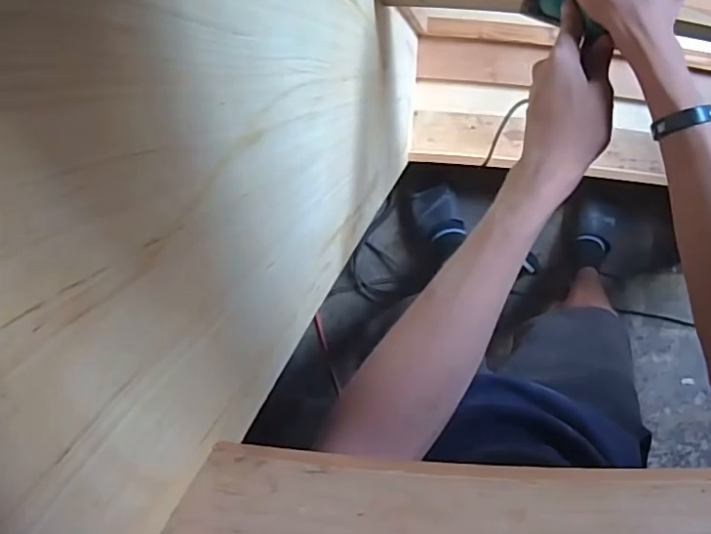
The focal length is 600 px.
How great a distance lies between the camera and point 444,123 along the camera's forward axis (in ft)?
4.14

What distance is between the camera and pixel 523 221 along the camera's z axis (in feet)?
1.31

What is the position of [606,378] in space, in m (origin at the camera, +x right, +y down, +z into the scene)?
(0.312, 0.138, 0.693)

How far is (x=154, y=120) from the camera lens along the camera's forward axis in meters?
0.17

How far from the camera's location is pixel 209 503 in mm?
194

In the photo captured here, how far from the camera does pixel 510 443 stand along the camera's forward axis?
480 mm

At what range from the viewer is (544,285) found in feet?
4.32

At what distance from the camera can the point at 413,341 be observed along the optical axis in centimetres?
38.6

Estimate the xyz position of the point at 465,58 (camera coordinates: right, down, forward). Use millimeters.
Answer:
(231, -452, 1225)

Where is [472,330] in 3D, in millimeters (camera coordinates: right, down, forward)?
(78, 42, 393)

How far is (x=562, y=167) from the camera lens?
402mm

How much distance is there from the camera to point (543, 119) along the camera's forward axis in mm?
416
